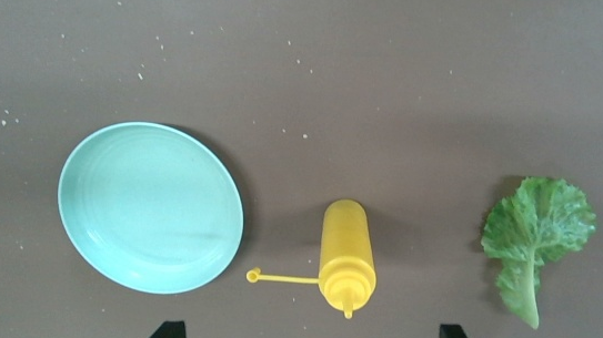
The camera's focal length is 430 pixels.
Which horizontal direction in the image must a gripper holding the green lettuce leaf go to deliver it to the yellow squeeze bottle at (345, 280), left or right? Return JSON.
=> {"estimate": "left"}
If image x increased to the left instead, would the x of the green lettuce leaf minus the x of the yellow squeeze bottle at (345, 280) be negative or positive? Return JSON.
=> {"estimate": "negative"}
With the gripper at the image centre, which of its sides is less likely to bump the mint-green plate at (150, 208), right or left? Return JSON.
=> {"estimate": "right"}
